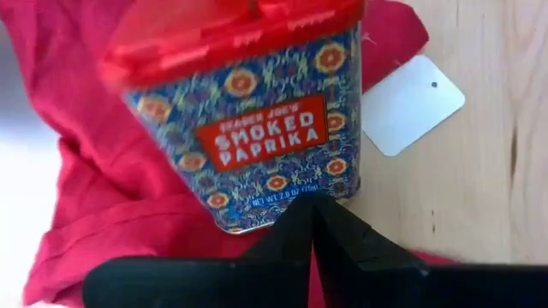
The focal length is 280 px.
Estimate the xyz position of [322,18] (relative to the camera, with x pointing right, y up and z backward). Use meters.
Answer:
(0.010, 0.031, -0.062)

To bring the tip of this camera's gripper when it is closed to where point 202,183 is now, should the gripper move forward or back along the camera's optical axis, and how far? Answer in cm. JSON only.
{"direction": "back", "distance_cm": 1.8}

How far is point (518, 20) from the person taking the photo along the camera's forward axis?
14.5cm

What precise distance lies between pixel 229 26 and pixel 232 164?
41 mm

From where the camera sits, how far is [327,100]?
0.254ft

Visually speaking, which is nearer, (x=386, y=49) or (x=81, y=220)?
(x=81, y=220)

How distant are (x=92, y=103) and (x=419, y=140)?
165 mm

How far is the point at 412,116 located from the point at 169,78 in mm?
124

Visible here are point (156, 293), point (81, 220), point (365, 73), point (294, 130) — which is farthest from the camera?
point (365, 73)

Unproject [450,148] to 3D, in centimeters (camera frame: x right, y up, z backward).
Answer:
(8.9, 0.4, -14.0)

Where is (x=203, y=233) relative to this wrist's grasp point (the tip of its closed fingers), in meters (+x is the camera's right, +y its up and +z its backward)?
(-0.042, -0.015, -0.012)

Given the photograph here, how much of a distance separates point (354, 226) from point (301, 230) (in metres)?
0.015

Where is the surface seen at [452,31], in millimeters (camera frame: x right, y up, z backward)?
(95, 68, -148)

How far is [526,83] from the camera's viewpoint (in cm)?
14.0

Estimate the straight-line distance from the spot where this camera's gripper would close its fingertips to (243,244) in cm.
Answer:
3.4

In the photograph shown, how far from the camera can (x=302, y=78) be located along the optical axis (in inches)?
2.81

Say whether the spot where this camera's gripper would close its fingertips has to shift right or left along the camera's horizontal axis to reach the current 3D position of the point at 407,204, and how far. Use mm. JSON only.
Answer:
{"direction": "right", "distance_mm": 56}

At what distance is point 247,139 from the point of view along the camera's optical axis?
8.2 cm

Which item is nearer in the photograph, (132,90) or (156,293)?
(156,293)

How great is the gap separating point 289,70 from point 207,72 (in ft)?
0.066

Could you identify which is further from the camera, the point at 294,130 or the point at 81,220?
the point at 81,220

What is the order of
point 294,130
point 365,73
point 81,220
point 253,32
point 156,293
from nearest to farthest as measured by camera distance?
1. point 156,293
2. point 253,32
3. point 294,130
4. point 81,220
5. point 365,73

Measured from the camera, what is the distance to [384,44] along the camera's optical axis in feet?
0.476

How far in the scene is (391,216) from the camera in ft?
0.457

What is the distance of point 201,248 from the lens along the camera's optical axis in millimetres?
121

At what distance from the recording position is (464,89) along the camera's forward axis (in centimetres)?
14.3
